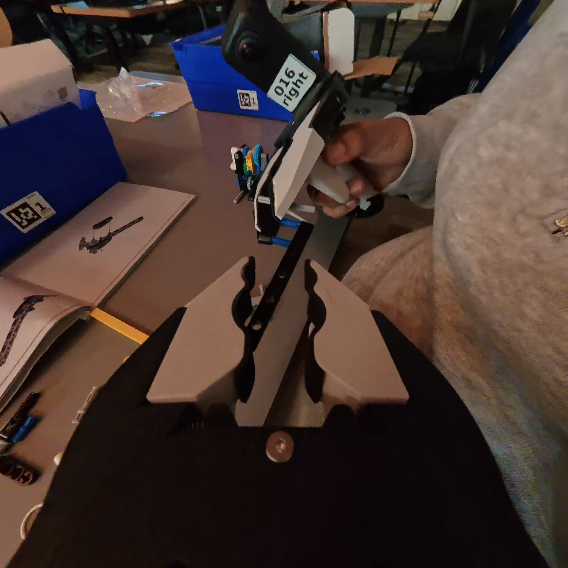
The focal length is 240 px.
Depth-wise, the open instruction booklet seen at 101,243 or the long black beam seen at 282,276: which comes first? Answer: The long black beam is nearer.
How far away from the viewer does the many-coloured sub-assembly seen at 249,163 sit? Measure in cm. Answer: Around 28.8 centimeters.
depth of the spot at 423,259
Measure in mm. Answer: It's about 157 millimeters away.
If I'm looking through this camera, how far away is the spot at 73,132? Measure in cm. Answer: 27.3 centimeters from the camera.
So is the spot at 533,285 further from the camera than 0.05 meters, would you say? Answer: yes
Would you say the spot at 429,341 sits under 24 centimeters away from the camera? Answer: yes
